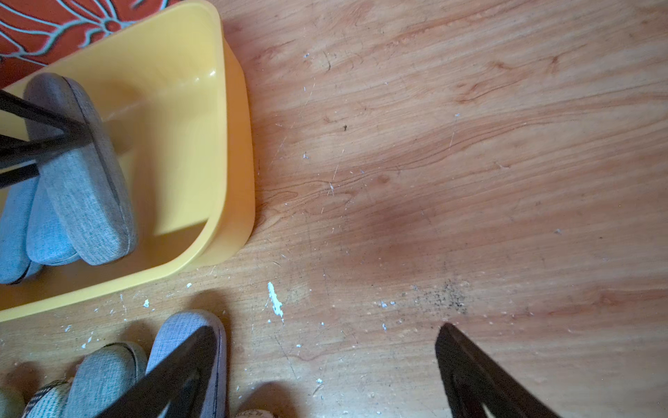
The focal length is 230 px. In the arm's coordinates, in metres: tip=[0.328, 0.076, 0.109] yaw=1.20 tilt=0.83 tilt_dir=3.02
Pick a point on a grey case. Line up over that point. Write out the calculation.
Grey case: at (83, 180)
Going straight down, the gripper lands at: (361, 316)
Error right in the image ≈ -0.240 m
Error up in the image ≈ 0.104 m
Image right, in the arm's axes = (cos(yaw), sin(yaw)) = (cos(1.20), sin(1.20)) = (0.362, 0.932)
Image up, in the arm's axes = (-sin(yaw), cos(yaw)) = (-0.932, 0.362)
Move = error right × image right + error up × image up = -0.240 × (0.362, 0.932) + 0.104 × (-0.932, 0.362) = (-0.184, -0.186) m
Target = tip + move = (0.328, 0.076) + (-0.184, -0.186) = (0.144, -0.110) m
Distance to move = √((-0.184)² + (-0.186)²) = 0.262 m
Lined up before moving (within 0.02 m)? 0.262 ≥ 0.02, so no
